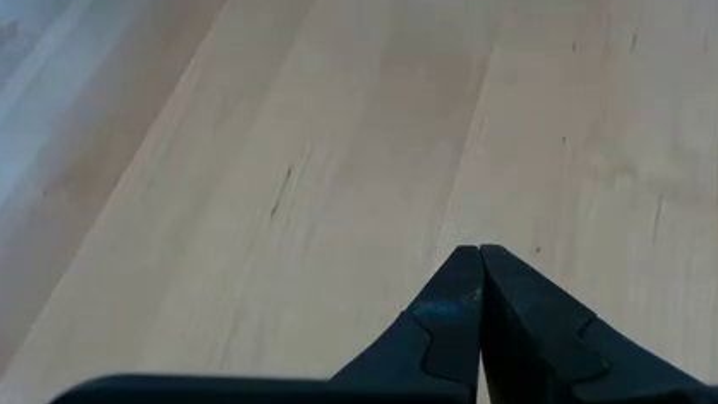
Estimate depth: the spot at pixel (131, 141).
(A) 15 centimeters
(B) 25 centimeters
B

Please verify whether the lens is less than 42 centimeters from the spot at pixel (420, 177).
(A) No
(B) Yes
B

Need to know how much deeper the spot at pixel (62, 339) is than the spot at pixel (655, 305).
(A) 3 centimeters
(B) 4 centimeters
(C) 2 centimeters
B

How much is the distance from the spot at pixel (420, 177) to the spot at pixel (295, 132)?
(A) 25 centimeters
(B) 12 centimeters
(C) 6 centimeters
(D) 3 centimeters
C

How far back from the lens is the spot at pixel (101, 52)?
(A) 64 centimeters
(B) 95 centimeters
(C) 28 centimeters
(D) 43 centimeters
C

